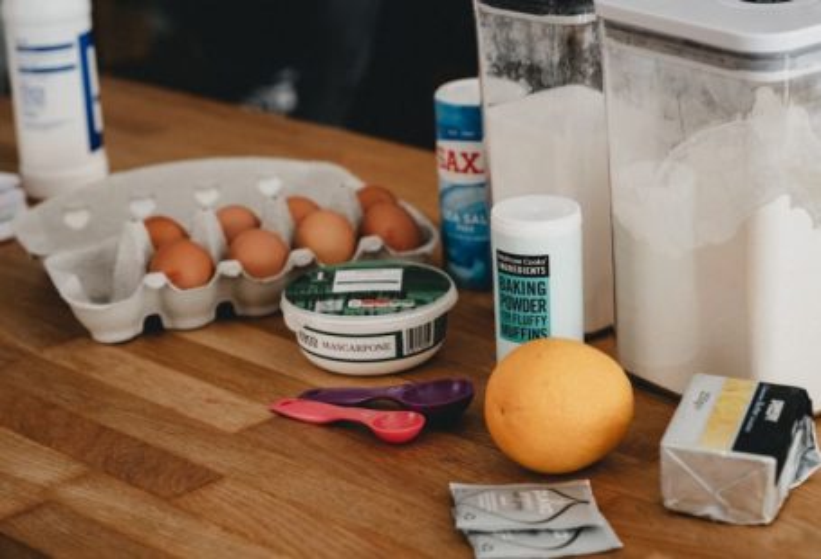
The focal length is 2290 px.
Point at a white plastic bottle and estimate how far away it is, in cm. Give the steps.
Location: (536, 269)
Endpoints: (536, 338), (538, 195)
Apparent size = √((538 − 536)² + (338 − 195)²) = 143 px
Actual size ≈ 8.8 cm
Depth = focal length × actual size / apparent size = 2290 × 8.8 / 143 = 140.9 cm
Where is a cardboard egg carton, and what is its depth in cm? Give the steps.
Location: (192, 197)
Endpoints: (44, 262), (419, 211)
Apparent size = √((419 − 44)² + (262 − 211)²) = 378 px
Actual size ≈ 27.8 cm
Depth = focal length × actual size / apparent size = 2290 × 27.8 / 378 = 168.4 cm
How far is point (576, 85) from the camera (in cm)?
148.9
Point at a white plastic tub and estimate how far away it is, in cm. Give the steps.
Location: (368, 316)
Endpoints: (285, 320), (452, 307)
Apparent size = √((452 − 285)² + (320 − 307)²) = 168 px
Actual size ≈ 10.8 cm
Depth = focal length × actual size / apparent size = 2290 × 10.8 / 168 = 147.2 cm
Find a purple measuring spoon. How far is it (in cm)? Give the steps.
Location: (405, 395)
Endpoints: (300, 395), (471, 397)
Apparent size = √((471 − 300)² + (397 − 395)²) = 171 px
Actual size ≈ 10.6 cm
Depth = focal length × actual size / apparent size = 2290 × 10.6 / 171 = 142.0 cm
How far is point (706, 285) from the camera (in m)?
1.375
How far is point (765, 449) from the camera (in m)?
1.260
